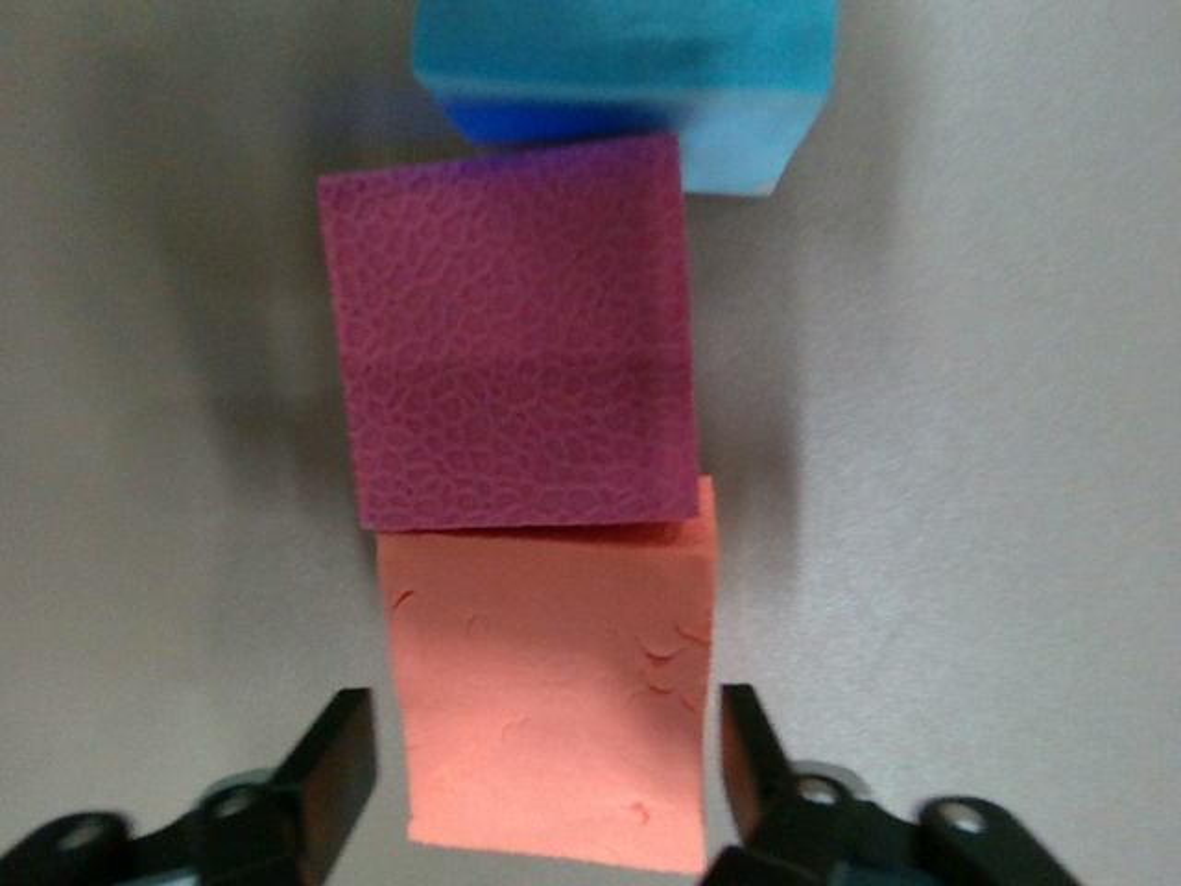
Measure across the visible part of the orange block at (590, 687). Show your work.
Real size ≈ 5.9 cm
Opposite edges: (401, 708), (709, 674)
Size in pixels = √((709 − 401)² + (708 − 674)²) = 310 px
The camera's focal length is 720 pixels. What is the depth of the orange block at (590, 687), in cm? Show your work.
Depth = focal length × real size / size in pixels = 720 × 5.9 / 310 = 13.7 cm
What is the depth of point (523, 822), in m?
0.137
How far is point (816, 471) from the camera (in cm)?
17.0
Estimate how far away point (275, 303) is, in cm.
18.2
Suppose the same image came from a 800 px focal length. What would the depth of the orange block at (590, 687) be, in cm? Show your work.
Depth = focal length × real size / size in pixels = 800 × 5.9 / 310 = 15.2 cm
